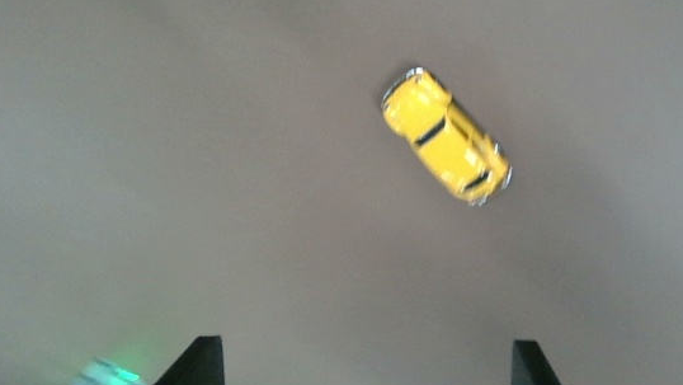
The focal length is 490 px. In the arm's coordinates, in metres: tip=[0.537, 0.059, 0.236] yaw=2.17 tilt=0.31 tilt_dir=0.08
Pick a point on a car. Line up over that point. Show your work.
Car: at (461, 155)
Where the gripper would land: (429, 151)
Offset right in the picture: about 0.022 m
Offset up in the picture: about -0.002 m
Picture right, in the arm's axes = (cos(yaw), sin(yaw)) = (cos(2.17), sin(2.17)) = (-0.564, 0.826)
Picture up, in the arm's axes = (-sin(yaw), cos(yaw)) = (-0.826, -0.564)
Move = offset right * picture right + offset up * picture up = 0.022 * (-0.564, 0.826) + (-0.002) * (-0.826, -0.564) = (-0.011, 0.019) m
Target = tip + move = (0.537, 0.059) + (-0.011, 0.019) = (0.526, 0.078) m
Length of the move = sqrt((-0.011)^2 + 0.019^2) = 0.022 m
Lined up before moving (within 0.02 m)? 0.022 >= 0.02, so no
